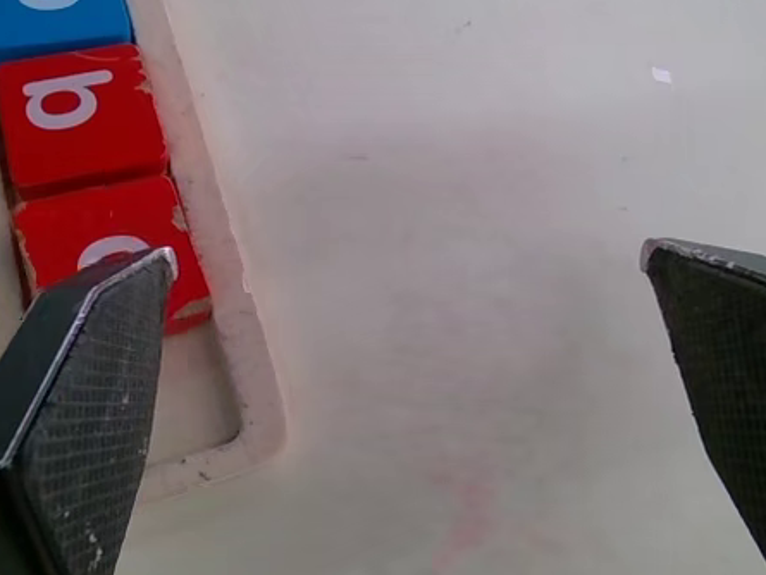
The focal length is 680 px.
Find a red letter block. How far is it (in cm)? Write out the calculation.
Position in the image: (78, 116)
Endpoints: (3, 133), (151, 104)
Size in pixels = √((151 − 3)² + (133 − 104)²) = 151 px
True size ≈ 3.0 cm
Distance = focal length × true size / size in pixels = 680 × 3.0 / 151 = 13.5 cm
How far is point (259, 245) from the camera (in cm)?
14.4
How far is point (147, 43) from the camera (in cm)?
15.4
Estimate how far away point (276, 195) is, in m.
0.150
